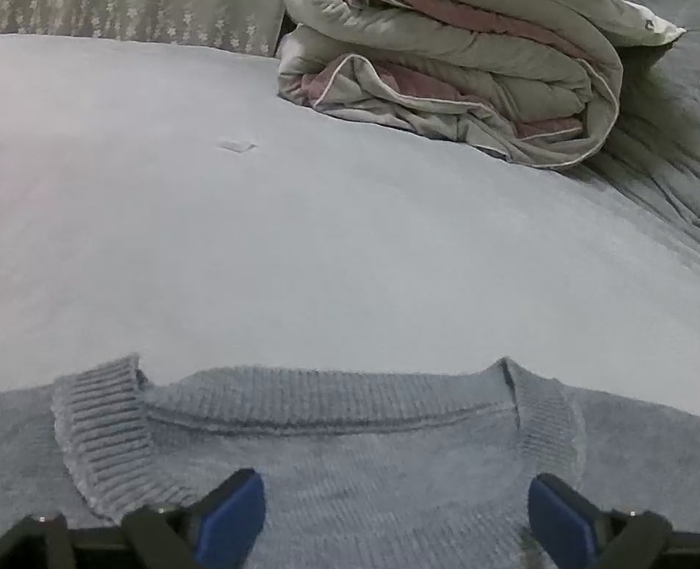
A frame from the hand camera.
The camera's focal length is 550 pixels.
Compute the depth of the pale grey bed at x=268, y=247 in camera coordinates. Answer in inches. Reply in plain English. Relative to the camera, the pale grey bed at x=268, y=247 sits at a depth of 11.1 inches.
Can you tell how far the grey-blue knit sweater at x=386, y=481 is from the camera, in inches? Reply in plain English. From the viewpoint of this photo, the grey-blue knit sweater at x=386, y=481 is 6.2 inches away.
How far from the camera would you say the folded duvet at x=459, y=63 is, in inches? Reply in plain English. Relative to the camera, the folded duvet at x=459, y=63 sits at a depth of 26.4 inches.
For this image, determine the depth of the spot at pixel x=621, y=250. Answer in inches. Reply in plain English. The depth of the spot at pixel x=621, y=250 is 18.5 inches.
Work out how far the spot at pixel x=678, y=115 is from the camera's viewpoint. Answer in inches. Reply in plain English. The distance from the camera to the spot at pixel x=678, y=115 is 27.6 inches.
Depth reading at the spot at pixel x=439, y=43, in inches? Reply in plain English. The spot at pixel x=439, y=43 appears at a camera distance of 25.5 inches.
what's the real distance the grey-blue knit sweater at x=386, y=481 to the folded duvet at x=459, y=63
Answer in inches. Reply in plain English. A straight line from the grey-blue knit sweater at x=386, y=481 to the folded duvet at x=459, y=63 would be 25.0 inches long.
